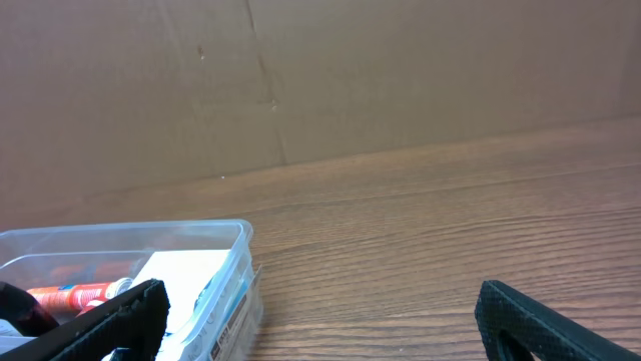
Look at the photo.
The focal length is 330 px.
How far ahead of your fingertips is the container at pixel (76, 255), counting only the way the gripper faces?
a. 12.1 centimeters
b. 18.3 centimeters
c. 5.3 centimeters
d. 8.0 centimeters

b

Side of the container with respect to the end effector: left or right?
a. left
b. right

a

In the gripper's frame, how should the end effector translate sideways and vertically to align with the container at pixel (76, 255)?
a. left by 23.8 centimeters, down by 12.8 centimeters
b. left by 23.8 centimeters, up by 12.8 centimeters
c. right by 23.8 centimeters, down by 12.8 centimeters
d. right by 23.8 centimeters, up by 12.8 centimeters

a

